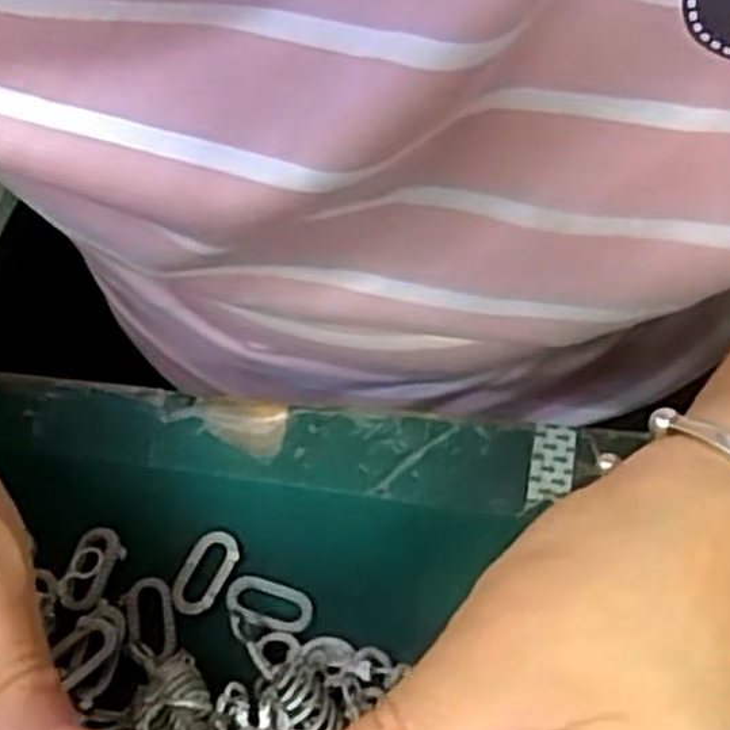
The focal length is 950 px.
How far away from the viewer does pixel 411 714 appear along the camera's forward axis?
162 millimetres

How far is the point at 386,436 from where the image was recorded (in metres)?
0.29

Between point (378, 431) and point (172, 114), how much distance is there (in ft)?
0.37

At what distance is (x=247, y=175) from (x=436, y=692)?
4.80 inches

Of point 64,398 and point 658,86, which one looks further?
point 64,398

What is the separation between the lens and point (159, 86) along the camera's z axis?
0.22 metres

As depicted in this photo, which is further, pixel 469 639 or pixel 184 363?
pixel 184 363

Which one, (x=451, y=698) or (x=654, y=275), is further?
(x=654, y=275)

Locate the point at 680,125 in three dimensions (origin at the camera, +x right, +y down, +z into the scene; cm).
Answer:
(7.1, -5.4, 21.0)

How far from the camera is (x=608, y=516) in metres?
0.17

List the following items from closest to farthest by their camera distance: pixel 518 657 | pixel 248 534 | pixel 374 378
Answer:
pixel 518 657 < pixel 248 534 < pixel 374 378

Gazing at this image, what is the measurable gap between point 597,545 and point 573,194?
10.0 cm

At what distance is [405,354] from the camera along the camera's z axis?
33.9 centimetres

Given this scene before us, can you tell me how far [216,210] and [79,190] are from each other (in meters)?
0.03

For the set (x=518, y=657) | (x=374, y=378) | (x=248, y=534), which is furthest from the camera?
(x=374, y=378)

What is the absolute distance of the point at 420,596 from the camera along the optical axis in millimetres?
267

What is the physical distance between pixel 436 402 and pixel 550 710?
216 millimetres

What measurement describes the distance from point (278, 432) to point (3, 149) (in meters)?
0.11

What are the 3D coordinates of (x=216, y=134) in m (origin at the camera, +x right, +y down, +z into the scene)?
(-0.033, -0.052, 0.220)

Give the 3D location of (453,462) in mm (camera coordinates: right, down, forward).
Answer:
(27, 29, 283)

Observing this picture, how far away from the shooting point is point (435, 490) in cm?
28.1

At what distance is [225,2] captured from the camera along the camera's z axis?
207 millimetres

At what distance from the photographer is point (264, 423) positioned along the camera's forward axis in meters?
0.29
